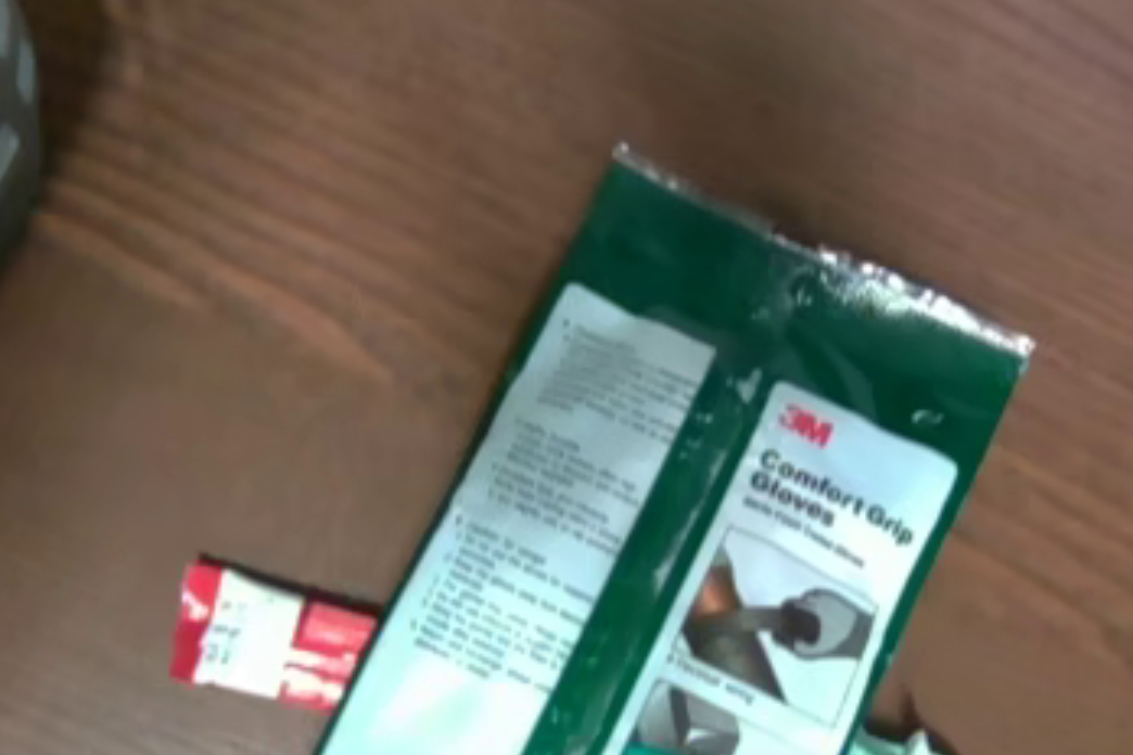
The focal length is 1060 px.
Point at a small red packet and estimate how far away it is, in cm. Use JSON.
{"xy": [275, 636], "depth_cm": 30.4}
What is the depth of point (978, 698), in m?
0.333
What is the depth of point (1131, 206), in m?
0.361
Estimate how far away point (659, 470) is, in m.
0.304
